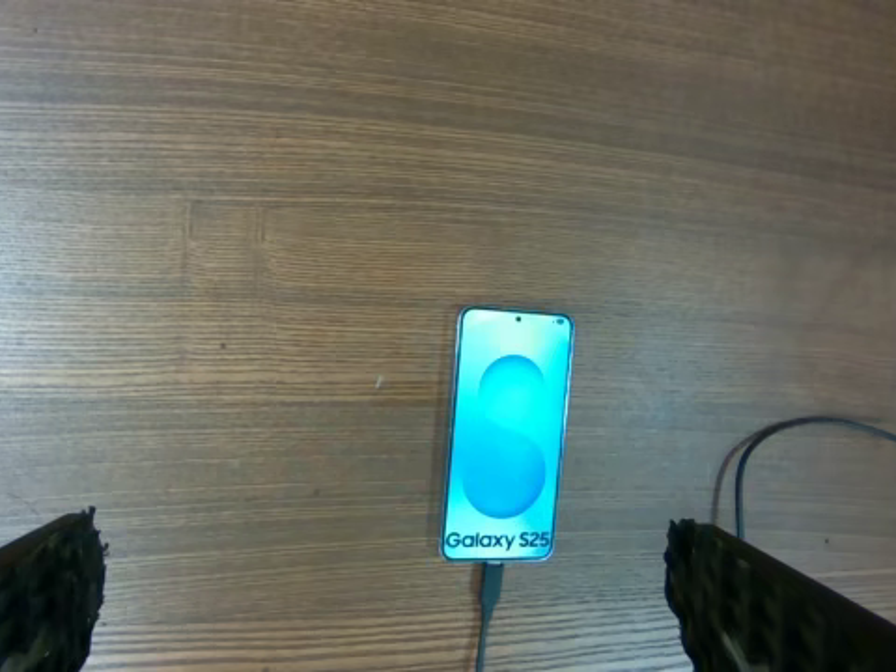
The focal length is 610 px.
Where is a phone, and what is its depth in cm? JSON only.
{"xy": [514, 353], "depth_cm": 34.7}
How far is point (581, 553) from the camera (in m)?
0.373
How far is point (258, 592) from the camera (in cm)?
32.8
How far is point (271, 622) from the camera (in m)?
0.331
